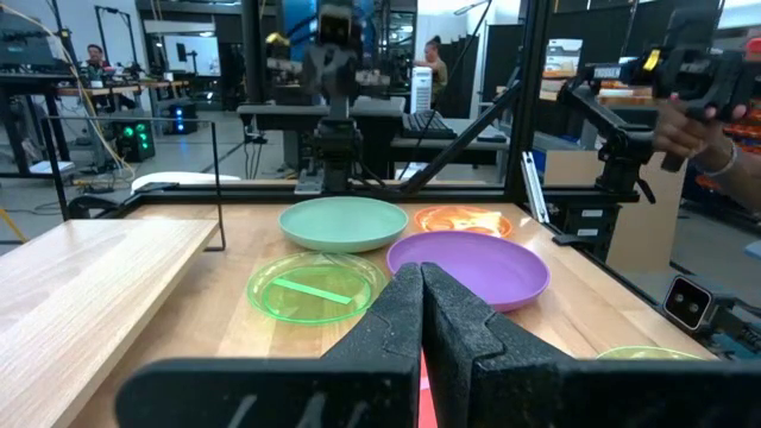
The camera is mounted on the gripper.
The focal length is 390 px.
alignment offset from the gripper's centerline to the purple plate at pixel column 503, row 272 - Right 0.141 m, down 0.178 m.
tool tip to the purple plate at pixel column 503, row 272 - 0.409 m.
